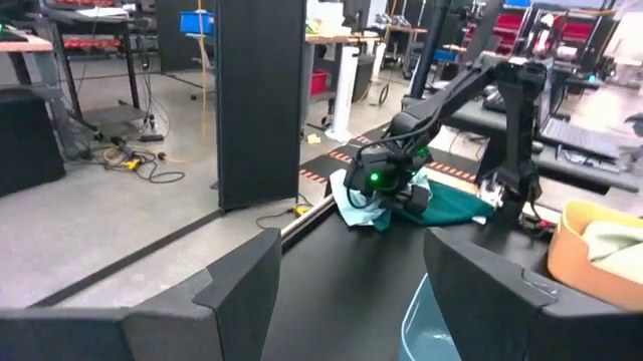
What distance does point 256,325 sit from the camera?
8.0cm

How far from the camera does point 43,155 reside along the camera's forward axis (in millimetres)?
2132

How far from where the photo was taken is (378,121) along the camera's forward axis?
4.034 metres

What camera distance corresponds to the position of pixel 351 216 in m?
0.754

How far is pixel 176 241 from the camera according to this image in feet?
6.107

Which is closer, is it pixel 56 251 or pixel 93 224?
pixel 56 251

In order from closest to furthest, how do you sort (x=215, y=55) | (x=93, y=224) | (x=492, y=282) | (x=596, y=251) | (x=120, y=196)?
(x=492, y=282) → (x=596, y=251) → (x=215, y=55) → (x=93, y=224) → (x=120, y=196)

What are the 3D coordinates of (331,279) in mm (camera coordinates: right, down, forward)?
(12, 174, 593)

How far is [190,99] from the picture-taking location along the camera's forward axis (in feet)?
13.214

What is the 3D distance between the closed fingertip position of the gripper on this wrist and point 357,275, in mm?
523

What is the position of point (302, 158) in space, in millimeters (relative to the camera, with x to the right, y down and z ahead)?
(-198, -228, 3009)

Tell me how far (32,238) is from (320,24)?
2.844m

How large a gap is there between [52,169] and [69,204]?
364mm

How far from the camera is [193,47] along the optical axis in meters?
4.394

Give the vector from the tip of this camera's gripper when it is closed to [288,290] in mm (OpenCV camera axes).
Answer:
(-71, 165, 449)

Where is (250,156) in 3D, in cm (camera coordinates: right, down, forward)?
(-44.8, -16.3, 197.9)

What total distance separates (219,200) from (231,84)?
72.5cm

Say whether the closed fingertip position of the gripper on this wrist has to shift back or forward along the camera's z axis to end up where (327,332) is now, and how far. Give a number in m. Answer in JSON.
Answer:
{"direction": "forward", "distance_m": 0.385}

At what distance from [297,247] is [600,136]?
4.555 feet

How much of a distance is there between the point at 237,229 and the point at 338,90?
2.005m

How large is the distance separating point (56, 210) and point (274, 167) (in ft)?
4.472

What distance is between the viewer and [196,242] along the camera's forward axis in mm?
1870

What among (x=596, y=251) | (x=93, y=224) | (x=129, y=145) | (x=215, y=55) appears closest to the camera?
(x=596, y=251)

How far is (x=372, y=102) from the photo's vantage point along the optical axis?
476.7cm

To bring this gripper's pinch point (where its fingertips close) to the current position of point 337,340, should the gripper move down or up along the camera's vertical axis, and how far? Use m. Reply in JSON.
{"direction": "down", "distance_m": 0.216}
